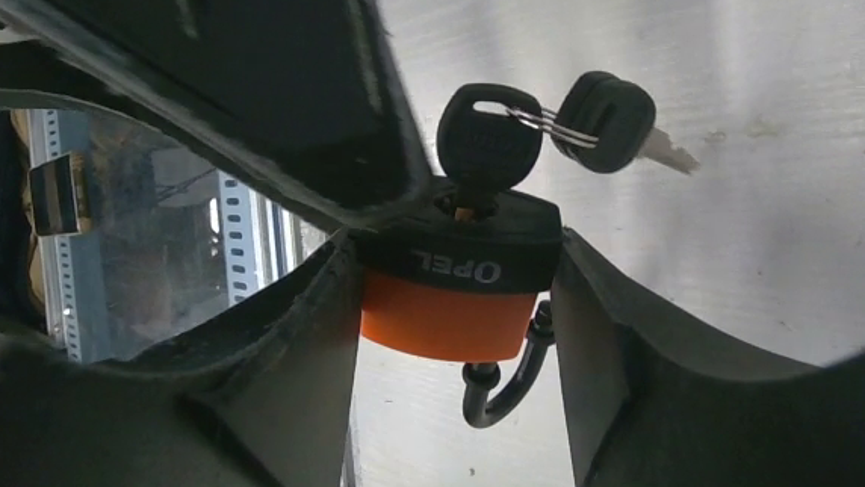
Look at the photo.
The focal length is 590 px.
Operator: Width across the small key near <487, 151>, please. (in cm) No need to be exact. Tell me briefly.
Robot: About 2 centimeters.
